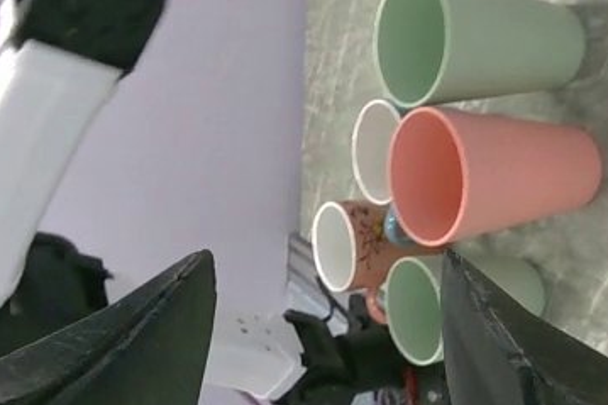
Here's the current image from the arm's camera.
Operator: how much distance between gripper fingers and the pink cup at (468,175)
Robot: Estimated at 0.247 m.
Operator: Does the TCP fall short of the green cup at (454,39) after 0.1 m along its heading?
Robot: yes
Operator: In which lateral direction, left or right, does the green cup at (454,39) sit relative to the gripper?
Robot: Right!
